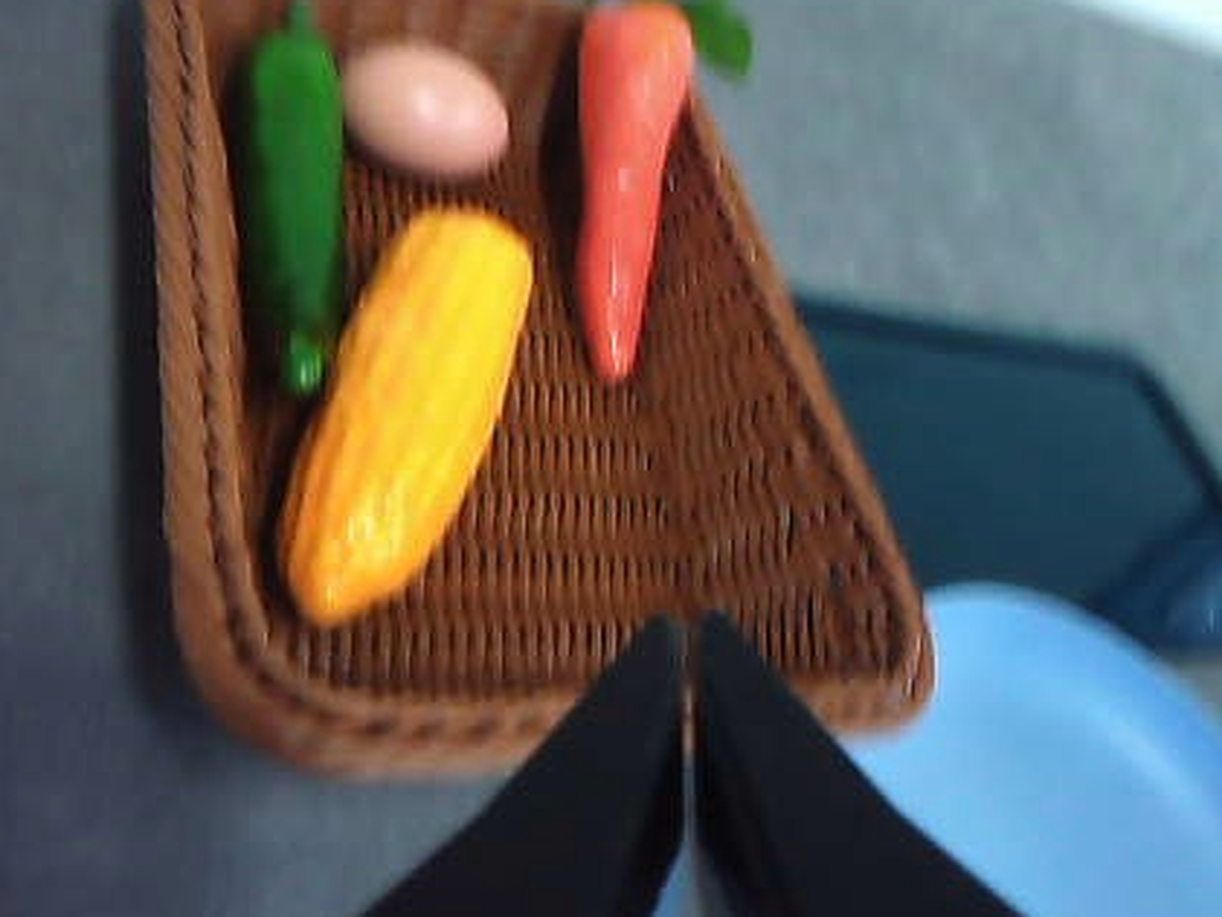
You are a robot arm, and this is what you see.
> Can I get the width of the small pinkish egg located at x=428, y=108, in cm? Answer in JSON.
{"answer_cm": 5.3}
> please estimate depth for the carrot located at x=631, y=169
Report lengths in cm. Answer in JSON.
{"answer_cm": 44.9}
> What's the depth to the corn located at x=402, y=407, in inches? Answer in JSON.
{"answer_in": 13.0}
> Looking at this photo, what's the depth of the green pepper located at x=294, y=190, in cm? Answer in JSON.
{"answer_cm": 38.8}
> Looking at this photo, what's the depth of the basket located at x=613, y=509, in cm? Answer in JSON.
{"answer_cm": 40.7}
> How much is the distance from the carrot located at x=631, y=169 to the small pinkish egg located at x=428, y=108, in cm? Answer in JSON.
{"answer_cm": 7.0}
